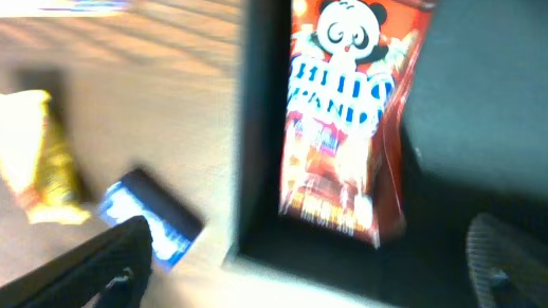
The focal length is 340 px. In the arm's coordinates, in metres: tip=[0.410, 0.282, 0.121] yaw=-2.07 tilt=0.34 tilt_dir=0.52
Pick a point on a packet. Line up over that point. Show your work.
Packet: pixel (24, 137)
Spot straight below the gripper: (350, 150)
Gap right in the image ≈ -0.264 m
Gap up in the image ≈ -0.027 m, ignoring height (the point only appears above the landing spot because of the viewpoint)
Image right, in the arm's axes = (cos(yaw), sin(yaw)) = (cos(-2.07), sin(-2.07)) = (-0.479, -0.878)
Image up, in the arm's axes = (-sin(yaw), cos(yaw)) = (0.878, -0.479)
Move = gap right × image right + gap up × image up = -0.264 × (-0.479, -0.878) + (-0.027) × (0.878, -0.479) = (0.103, 0.245) m
New position = tip + move = (0.410, 0.282) + (0.103, 0.245) = (0.513, 0.527) m
Distance to move = √(0.103² + 0.245²) = 0.266 m
Lined up before the move (within 0.02 m)? 0.266 ≥ 0.02, so no
